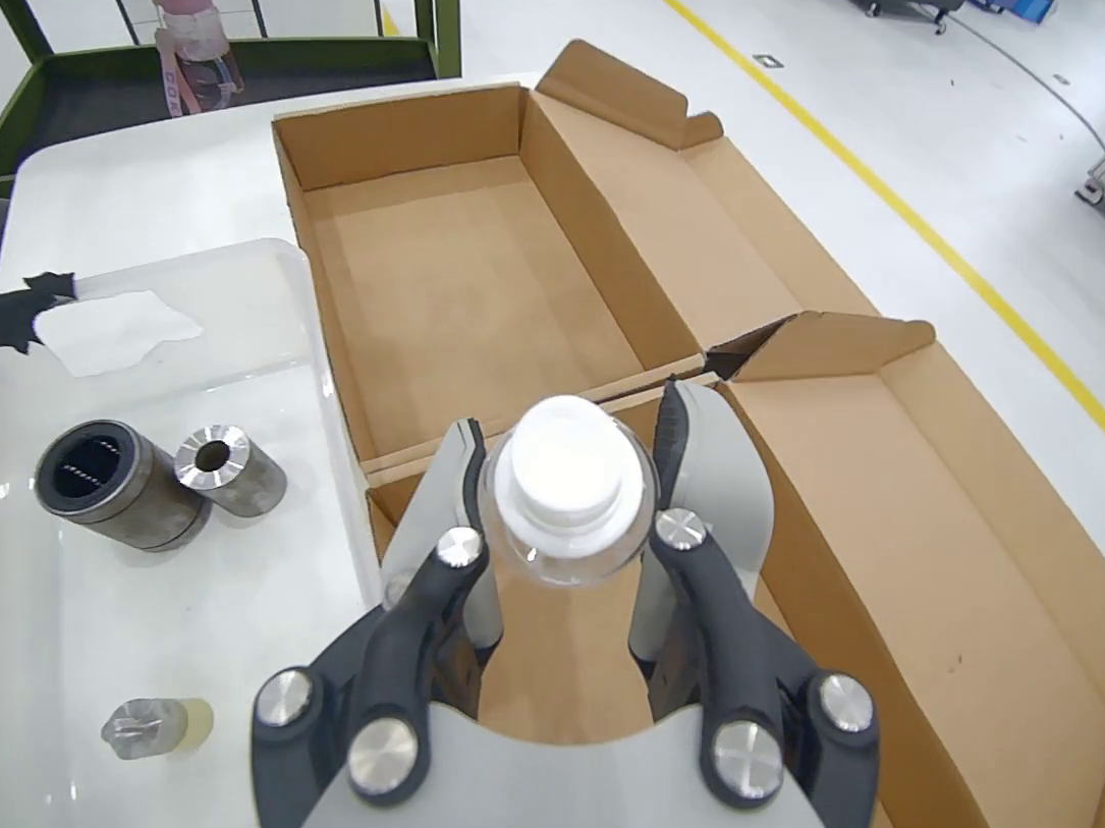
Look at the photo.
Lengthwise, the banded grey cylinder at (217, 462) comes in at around 59 millimeters.
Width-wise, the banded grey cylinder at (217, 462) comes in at 38 millimeters.
